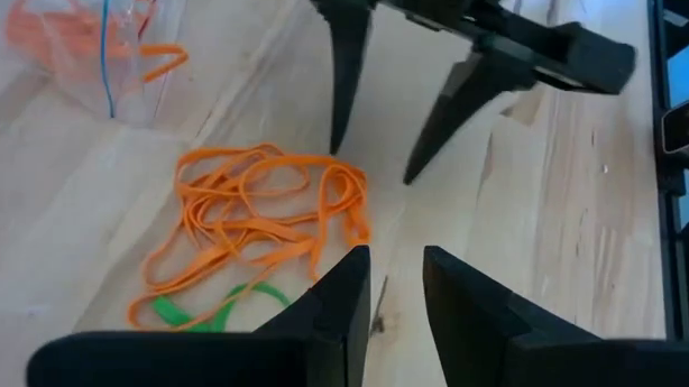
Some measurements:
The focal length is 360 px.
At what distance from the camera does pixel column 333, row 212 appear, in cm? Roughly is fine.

Its depth is about 21cm.

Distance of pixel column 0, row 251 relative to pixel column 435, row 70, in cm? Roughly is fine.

Close to 28cm.

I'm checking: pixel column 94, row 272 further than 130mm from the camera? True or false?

true

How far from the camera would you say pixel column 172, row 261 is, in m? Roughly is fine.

Somewhere near 0.18m.

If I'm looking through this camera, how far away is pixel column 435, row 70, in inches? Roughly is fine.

11in.

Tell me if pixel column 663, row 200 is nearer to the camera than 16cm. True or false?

false

